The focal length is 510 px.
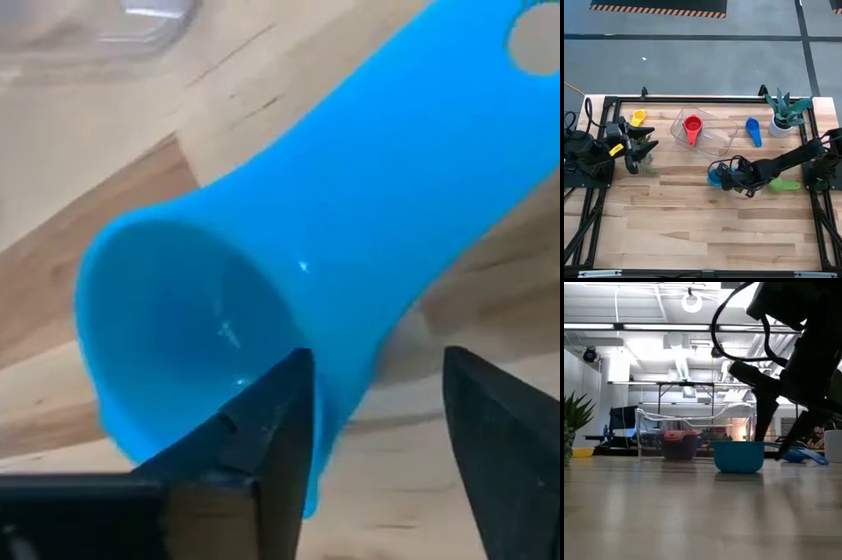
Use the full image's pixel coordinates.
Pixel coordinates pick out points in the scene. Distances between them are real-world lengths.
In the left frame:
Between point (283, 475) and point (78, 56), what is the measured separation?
0.143 metres

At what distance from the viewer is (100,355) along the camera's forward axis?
0.426ft

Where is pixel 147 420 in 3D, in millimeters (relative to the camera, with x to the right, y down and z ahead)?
(-33, 35, 131)

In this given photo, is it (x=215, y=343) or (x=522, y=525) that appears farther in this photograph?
(x=215, y=343)

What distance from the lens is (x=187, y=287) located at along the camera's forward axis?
135 millimetres

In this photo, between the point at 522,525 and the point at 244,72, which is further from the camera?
the point at 244,72

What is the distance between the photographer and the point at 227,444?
65 mm

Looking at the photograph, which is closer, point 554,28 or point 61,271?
point 554,28

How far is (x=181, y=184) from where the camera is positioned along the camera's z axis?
153mm

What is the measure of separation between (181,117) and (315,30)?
48 millimetres

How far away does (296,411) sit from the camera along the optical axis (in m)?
0.077

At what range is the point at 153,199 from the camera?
16.1 cm

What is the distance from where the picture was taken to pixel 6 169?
198 mm

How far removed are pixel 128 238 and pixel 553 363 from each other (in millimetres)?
99

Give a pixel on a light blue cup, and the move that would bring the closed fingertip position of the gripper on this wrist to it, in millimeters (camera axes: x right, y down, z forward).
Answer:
[344, 233], offset (-12, -27, -21)

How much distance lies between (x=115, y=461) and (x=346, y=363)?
171 millimetres

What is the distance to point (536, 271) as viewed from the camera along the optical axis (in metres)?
0.106

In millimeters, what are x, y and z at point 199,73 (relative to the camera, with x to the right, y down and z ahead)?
(-21, -55, 137)
